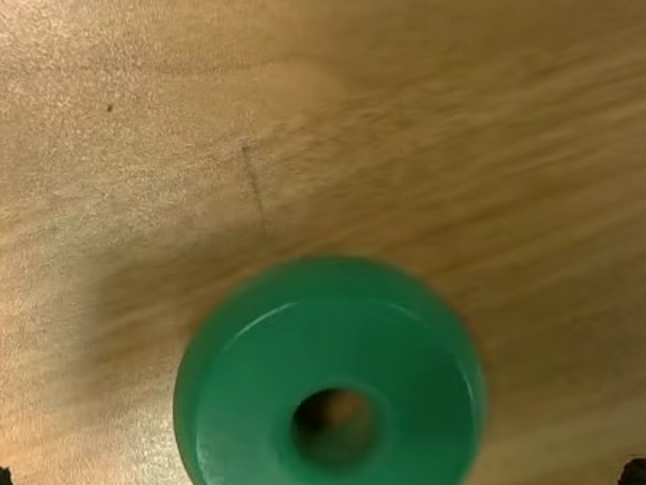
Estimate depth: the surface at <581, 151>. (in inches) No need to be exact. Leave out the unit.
5
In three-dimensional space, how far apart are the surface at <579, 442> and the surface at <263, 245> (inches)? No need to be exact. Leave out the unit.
3
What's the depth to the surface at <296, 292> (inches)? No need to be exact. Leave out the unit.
4
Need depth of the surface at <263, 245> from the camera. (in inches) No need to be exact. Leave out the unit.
5
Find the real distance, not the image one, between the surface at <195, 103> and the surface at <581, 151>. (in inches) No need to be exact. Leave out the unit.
3
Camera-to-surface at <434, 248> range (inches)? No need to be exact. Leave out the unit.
5
